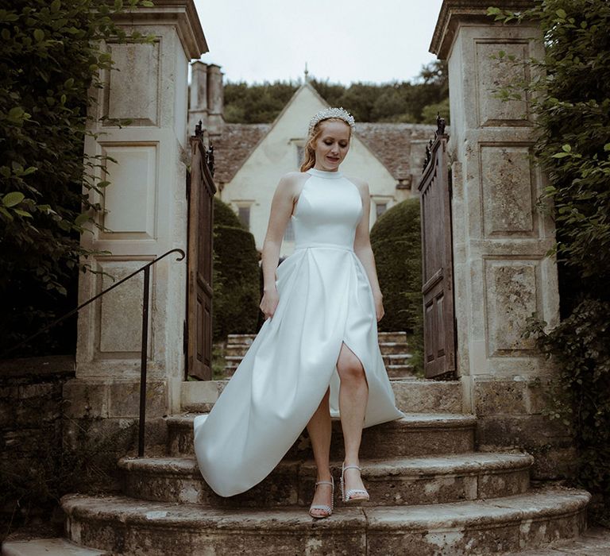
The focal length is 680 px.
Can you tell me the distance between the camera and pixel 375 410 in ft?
11.8

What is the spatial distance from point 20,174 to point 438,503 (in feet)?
8.71

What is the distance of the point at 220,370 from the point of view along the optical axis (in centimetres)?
906

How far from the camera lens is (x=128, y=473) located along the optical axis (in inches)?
154

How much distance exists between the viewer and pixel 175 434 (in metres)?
4.22

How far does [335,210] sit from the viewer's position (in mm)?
3453

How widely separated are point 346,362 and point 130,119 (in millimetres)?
2367

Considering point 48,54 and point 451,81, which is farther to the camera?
point 451,81

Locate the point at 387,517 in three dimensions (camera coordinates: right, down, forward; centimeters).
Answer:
(38, 110, 312)

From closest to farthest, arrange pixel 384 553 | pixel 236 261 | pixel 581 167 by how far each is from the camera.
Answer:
pixel 384 553, pixel 581 167, pixel 236 261

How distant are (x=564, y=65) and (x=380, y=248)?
9367 millimetres

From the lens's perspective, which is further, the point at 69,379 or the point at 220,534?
the point at 69,379

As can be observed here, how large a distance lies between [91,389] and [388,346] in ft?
21.3

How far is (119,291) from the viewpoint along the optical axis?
4516 mm

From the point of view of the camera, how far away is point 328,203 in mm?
3449

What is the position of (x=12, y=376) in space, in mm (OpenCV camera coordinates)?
(-1897, 641, 4402)

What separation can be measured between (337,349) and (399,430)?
1.04 meters

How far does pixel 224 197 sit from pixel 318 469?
20905 millimetres

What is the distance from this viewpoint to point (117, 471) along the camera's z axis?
13.6 feet

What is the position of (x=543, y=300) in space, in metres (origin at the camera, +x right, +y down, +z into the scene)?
(1.59, 0.15, 4.51)

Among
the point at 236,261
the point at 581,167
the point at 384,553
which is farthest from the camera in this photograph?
the point at 236,261

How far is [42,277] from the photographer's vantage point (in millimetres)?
4324

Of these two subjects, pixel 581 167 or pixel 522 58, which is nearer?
pixel 581 167
